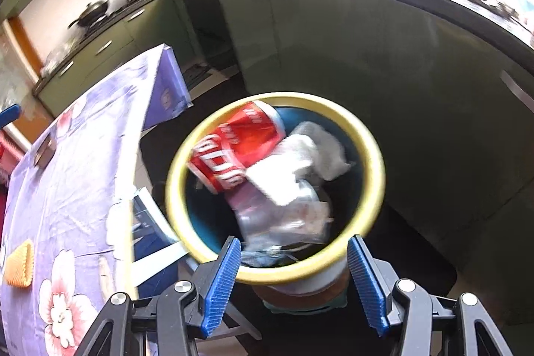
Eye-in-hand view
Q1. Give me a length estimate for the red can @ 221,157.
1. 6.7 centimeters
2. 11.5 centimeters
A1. 2

